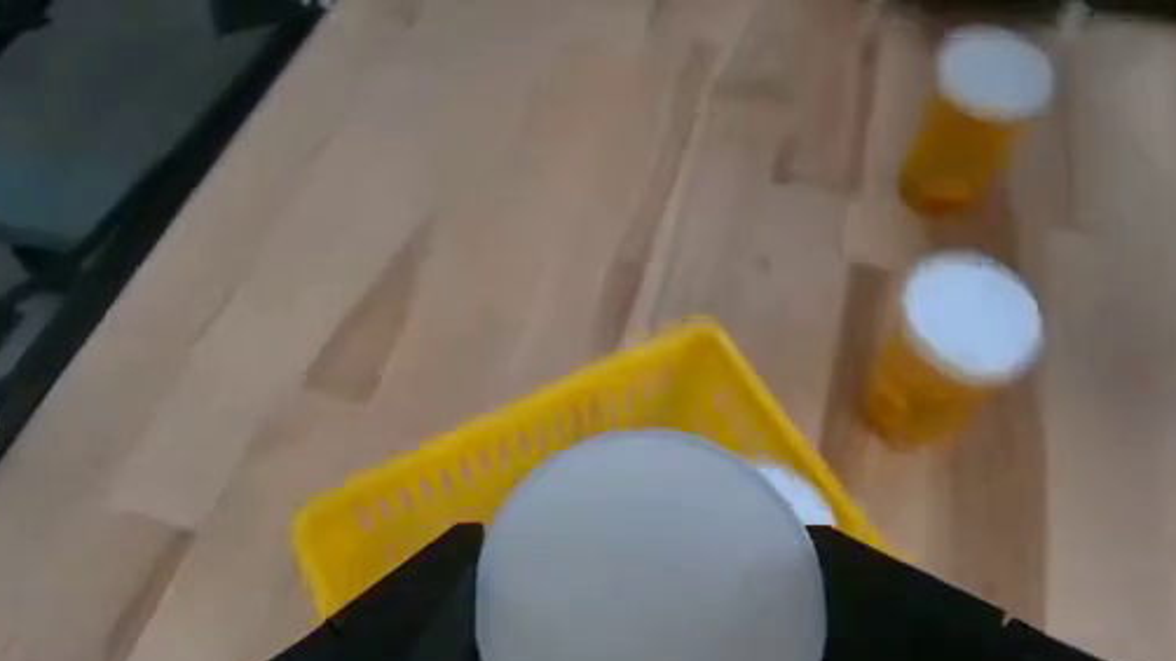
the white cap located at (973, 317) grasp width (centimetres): 4.7
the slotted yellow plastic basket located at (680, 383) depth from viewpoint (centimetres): 27.0
